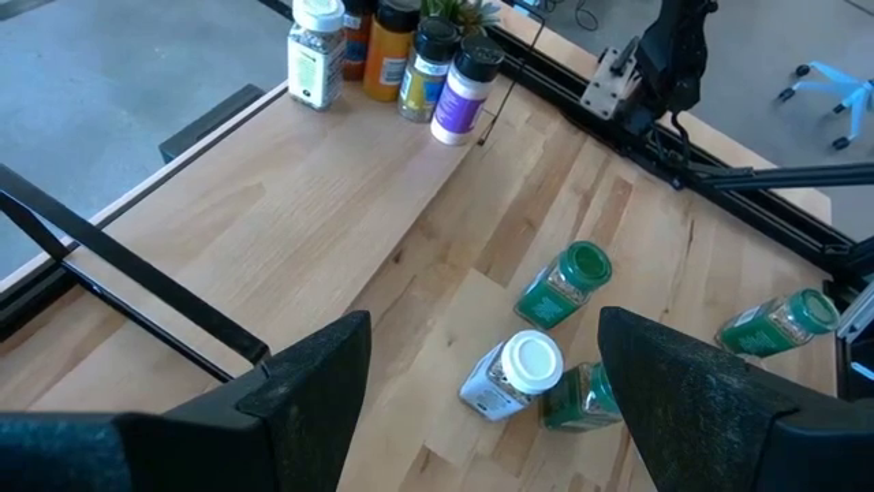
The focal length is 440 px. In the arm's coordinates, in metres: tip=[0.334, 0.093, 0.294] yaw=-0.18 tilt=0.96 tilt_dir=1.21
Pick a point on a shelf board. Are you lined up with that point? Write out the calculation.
Shelf board: pixel (275, 205)
Spot straight below the gripper: (357, 475)
Offset right in the image ≈ -0.102 m
Offset up in the image ≈ 0.210 m
Image right, in the arm's axes = (cos(yaw), sin(yaw)) = (cos(-0.18), sin(-0.18)) = (0.984, -0.179)
Image up, in the arm's axes = (-sin(yaw), cos(yaw)) = (0.179, 0.984)
Move = offset right × image right + offset up × image up = -0.102 × (0.984, -0.179) + 0.210 × (0.179, 0.984) = (-0.063, 0.225) m
Target = tip + move = (0.334, 0.093) + (-0.063, 0.225) = (0.271, 0.318) m
Distance to move = √((-0.063)² + 0.225²) = 0.234 m
Lined up (within 0.02 m)? 0.234 ≥ 0.02, so no
